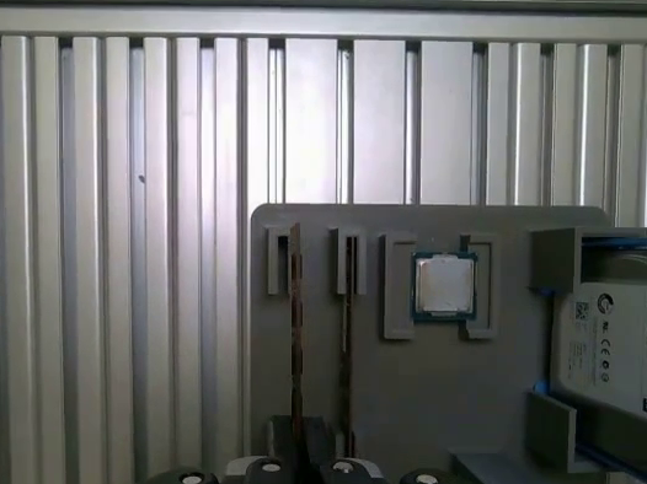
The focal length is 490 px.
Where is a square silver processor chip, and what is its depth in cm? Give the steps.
Pixel: (445, 275)
Edge pixels: (444, 254), (444, 316)
Apparent size = 316 - 254 = 62 px
Actual size ≈ 3.4 cm
Distance = focal length * actual size / apparent size = 490 * 3.4 / 62 = 26.9 cm
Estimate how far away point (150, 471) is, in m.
0.28
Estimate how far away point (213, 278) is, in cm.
27.8
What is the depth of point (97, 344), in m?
0.28
